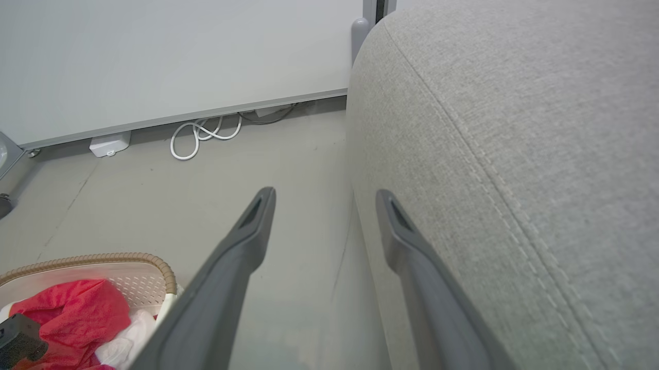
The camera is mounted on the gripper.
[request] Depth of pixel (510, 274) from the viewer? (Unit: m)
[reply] 0.104
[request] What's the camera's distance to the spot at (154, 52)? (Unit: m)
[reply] 0.527
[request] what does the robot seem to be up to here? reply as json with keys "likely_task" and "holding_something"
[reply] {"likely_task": "unclear, maybe picking up or sorting laundry", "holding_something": false}
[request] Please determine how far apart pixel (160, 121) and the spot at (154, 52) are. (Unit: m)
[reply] 0.185
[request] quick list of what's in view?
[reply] gripper fingers, grey upholstered furniture, basket with red and white fabric, white cable, white panel, floor
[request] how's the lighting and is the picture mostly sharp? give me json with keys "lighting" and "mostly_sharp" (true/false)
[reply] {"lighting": "soft and even", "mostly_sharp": true}
